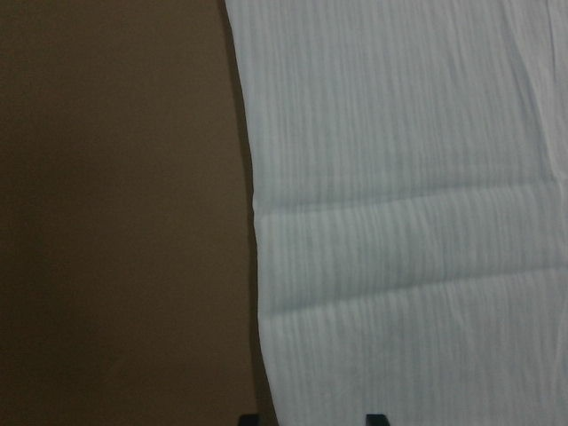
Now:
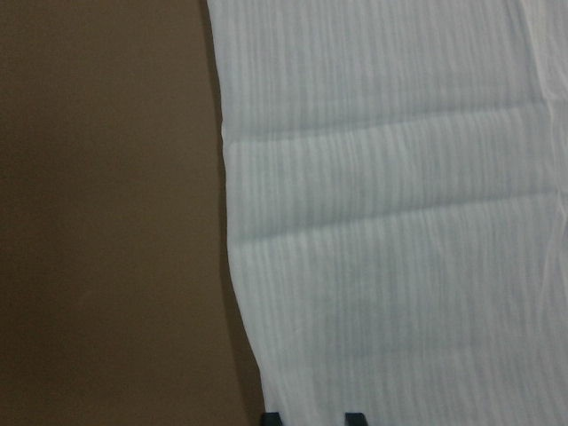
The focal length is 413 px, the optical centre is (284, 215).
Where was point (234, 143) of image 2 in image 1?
[265, 216]
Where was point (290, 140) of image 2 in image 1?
[318, 213]
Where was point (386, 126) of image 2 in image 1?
[408, 200]
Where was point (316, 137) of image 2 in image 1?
[342, 210]
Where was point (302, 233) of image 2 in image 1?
[330, 306]
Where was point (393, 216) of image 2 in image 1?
[416, 289]
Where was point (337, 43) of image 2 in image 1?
[362, 120]
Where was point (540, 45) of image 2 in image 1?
[549, 125]
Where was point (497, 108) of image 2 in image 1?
[511, 184]
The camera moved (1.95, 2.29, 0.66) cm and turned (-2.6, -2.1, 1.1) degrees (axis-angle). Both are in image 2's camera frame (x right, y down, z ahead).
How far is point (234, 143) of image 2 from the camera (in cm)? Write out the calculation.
Same point in image 1: (265, 216)
Lens distortion: small
With the camera's turn undone = (265, 216) rotated by (2.6, 2.1, -1.1) degrees = (280, 197)
Disparity in y = 197 - 143 = 54 px
Pixels from centre = 197 - 215 = -18 px
Depth = (focal length · move down - pixels from centre · move ahead) / disparity = (413 · 2.29 - (-18) · 0.66) / 54 = (945.77 - (-11.88)) / 54 = 957.65 / 54 = 17.7 cm
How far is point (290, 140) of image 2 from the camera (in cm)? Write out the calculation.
Same point in image 1: (318, 213)
Lens distortion: small
With the camera's turn undone = (318, 213) rotated by (2.6, 2.1, -1.1) degrees = (333, 193)
Disparity in y = 193 - 140 = 53 px
Pixels from centre = 193 - 215 = -22 px
Depth = (focal length · move down - pixels from centre · move ahead) / disparity = (413 · 2.29 - (-22) · 0.66) / 53 = (945.77 - (-14.52)) / 53 = 960.29 / 53 = 18.1 cm
